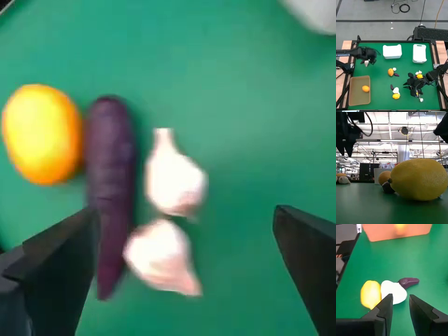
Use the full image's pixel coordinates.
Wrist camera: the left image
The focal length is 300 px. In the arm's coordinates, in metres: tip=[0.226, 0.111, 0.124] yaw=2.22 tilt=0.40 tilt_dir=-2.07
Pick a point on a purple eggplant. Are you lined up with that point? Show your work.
Purple eggplant: at (110, 190)
Going straight down, the gripper lands at: (200, 199)
Offset right in the picture ≈ -0.064 m
Offset up in the picture ≈ 0.006 m
Picture right, in the arm's axes = (cos(yaw), sin(yaw)) = (cos(2.22), sin(2.22)) = (-0.605, 0.797)
Picture up, in the arm's axes = (-sin(yaw), cos(yaw)) = (-0.797, -0.605)
Move = offset right * picture right + offset up * picture up = -0.064 * (-0.605, 0.797) + 0.006 * (-0.797, -0.605) = (0.034, -0.055) m
New position = tip + move = (0.226, 0.111) + (0.034, -0.055) = (0.260, 0.056) m
Distance to move = sqrt(0.034^2 + (-0.055)^2) = 0.065 m
Lined up (within 0.02 m)? 0.065 >= 0.02, so no
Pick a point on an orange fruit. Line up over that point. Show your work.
Orange fruit: at (41, 132)
Going straight down, the gripper lands at: (200, 199)
Offset right in the picture ≈ -0.114 m
Offset up in the picture ≈ 0.049 m
Picture right, in the arm's axes = (cos(yaw), sin(yaw)) = (cos(2.22), sin(2.22)) = (-0.605, 0.797)
Picture up, in the arm's axes = (-sin(yaw), cos(yaw)) = (-0.797, -0.605)
Move = offset right * picture right + offset up * picture up = -0.114 * (-0.605, 0.797) + 0.049 * (-0.797, -0.605) = (0.030, -0.121) m
New position = tip + move = (0.226, 0.111) + (0.030, -0.121) = (0.256, -0.010) m
Distance to move = sqrt(0.030^2 + (-0.121)^2) = 0.125 m
Lined up already (within 0.02 m)? 0.125 >= 0.02, so no
